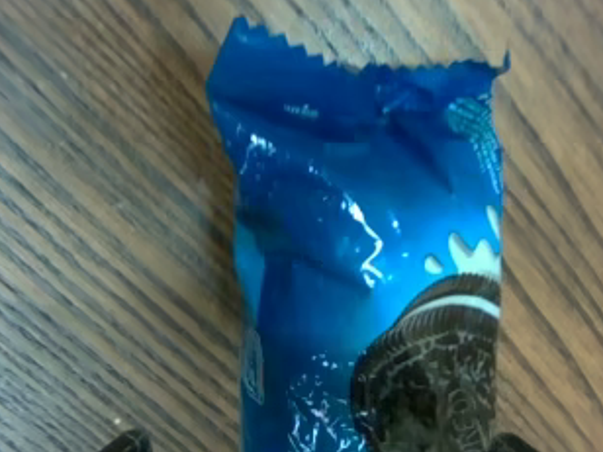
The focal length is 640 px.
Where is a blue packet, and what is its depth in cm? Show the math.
Position in the image: (365, 149)
Endpoints: (245, 308), (498, 308)
Span in the image = 498 - 245 = 253 px
Real span ≈ 4.2 cm
Distance = focal length · real span / span in the image = 640 · 4.2 / 253 = 10.6 cm
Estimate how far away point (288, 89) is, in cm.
10.2
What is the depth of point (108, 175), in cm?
12.2
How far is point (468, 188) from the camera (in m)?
0.101
